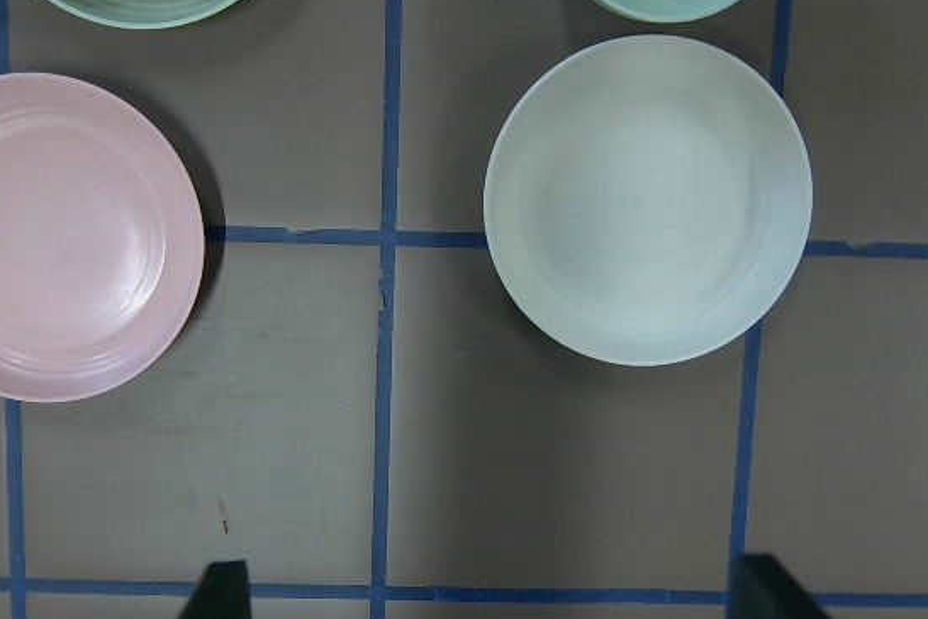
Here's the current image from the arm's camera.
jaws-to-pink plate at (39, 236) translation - 25.9 cm left / 5.5 cm up / 34.6 cm forward
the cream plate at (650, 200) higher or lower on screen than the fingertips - higher
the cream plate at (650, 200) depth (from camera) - 49.9 cm
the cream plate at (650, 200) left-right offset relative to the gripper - 12.9 cm right
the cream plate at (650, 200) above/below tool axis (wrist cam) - 7.7 cm up
